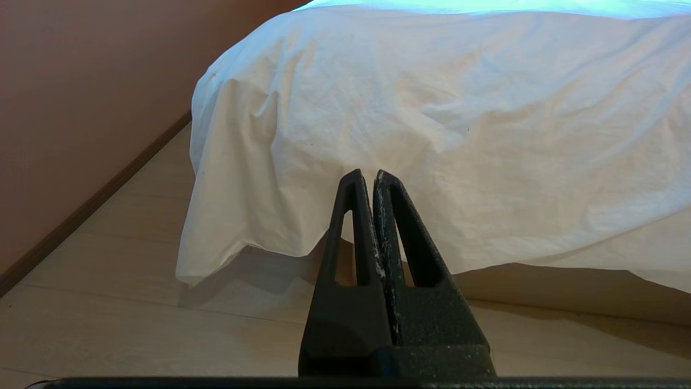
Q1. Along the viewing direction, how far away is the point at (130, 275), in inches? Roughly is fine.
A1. 38 inches.

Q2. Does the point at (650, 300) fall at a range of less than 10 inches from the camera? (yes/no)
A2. No.

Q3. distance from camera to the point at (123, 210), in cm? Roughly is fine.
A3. 116 centimeters.

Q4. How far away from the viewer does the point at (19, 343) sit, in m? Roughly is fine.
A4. 0.82 meters.

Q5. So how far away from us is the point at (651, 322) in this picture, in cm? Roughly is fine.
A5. 84 centimeters.

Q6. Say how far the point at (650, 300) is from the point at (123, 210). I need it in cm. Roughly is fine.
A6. 149 centimeters.

